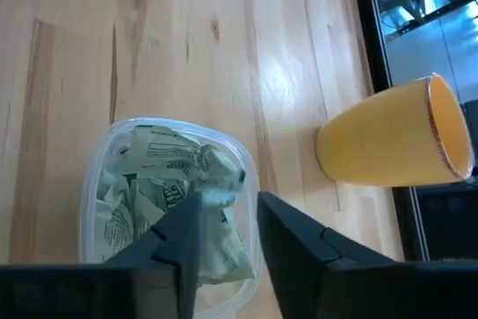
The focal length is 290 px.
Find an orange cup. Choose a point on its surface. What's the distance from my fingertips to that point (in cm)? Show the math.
Where the fingertips would meet: at (237, 207), depth ≈ 10.9 cm
Orange cup: at (394, 143), depth ≈ 21.8 cm
Ahead = object depth - fingertip depth = 21.8 - 10.9 = 10.9 cm
Right of the fingertips ≈ 13.0 cm
Down from the fingertips ≈ -3.0 cm
Total distance = sqrt(ahead^2 + right^2 + down^2) = sqrt(10.9^2 + 13.0^2 + (-3.0)^2) = 17.2 cm
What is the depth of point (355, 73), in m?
0.376
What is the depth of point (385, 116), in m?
0.225
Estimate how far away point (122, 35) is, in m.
0.187
